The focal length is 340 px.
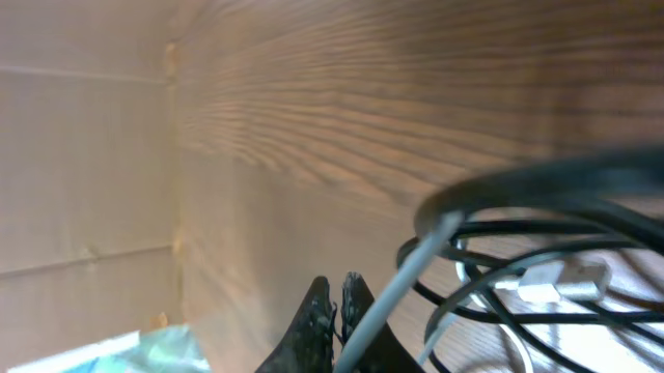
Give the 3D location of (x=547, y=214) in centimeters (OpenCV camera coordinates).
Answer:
(10.4, 1.4, 15.9)

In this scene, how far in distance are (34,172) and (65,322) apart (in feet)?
1.074

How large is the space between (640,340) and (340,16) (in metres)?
0.266

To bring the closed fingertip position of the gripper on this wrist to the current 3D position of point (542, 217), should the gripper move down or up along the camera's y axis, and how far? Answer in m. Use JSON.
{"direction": "up", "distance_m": 0.019}

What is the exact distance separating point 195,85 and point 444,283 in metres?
0.568

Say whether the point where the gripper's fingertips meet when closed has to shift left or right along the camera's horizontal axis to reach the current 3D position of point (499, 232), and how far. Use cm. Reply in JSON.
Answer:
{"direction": "right", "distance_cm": 8.9}

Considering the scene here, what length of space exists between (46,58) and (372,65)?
27.19 inches

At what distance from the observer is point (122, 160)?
722mm

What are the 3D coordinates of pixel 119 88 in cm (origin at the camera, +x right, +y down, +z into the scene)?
(-43.5, -20.1, 69.6)

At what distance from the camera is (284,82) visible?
34.9 centimetres

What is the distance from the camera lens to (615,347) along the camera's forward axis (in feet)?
0.464

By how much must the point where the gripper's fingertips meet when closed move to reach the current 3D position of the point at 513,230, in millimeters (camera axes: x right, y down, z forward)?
(94, -12, 76)

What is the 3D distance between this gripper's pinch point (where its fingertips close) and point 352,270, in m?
0.192

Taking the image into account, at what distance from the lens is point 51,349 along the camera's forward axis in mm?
707

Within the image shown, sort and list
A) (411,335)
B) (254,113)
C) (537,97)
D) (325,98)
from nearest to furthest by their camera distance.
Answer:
(537,97)
(411,335)
(325,98)
(254,113)

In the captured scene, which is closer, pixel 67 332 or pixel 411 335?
pixel 411 335

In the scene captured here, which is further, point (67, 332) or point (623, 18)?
point (67, 332)

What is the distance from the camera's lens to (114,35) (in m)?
0.673

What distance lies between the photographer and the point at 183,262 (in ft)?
2.640

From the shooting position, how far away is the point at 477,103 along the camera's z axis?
0.598 feet

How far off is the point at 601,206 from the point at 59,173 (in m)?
0.835

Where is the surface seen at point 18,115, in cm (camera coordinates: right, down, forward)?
(-57.1, -12.8, 61.4)

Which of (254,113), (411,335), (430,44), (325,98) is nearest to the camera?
(430,44)

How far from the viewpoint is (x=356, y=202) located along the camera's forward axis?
271 mm

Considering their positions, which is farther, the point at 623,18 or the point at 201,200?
the point at 201,200

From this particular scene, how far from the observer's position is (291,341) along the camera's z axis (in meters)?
0.064

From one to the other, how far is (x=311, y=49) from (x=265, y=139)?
12.8 cm
